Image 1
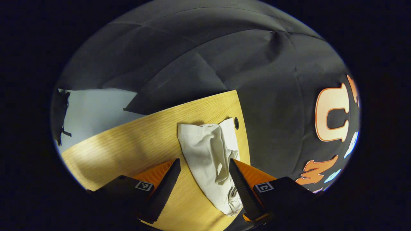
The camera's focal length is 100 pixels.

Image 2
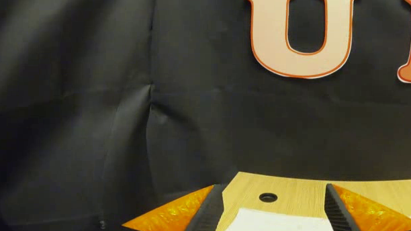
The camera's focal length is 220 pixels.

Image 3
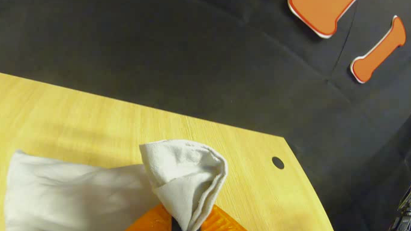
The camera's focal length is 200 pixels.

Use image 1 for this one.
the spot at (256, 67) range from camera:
33 centimetres.
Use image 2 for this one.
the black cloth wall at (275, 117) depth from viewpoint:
68 centimetres.
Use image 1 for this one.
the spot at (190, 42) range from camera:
30 centimetres.
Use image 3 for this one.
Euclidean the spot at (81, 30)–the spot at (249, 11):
28 centimetres.
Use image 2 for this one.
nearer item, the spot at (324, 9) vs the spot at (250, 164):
The spot at (324, 9).
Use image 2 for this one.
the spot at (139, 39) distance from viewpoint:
72 centimetres.
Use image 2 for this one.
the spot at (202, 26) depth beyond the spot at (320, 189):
10 centimetres.
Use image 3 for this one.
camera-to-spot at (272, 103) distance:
46 centimetres.
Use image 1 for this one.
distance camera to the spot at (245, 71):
37 centimetres.
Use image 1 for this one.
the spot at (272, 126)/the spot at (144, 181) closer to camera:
The spot at (144, 181).
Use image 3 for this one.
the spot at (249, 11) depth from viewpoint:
27 centimetres.
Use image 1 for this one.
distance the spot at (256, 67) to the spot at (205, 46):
23 centimetres.
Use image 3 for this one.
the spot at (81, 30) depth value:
23 centimetres.
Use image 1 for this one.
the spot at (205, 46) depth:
32 centimetres.
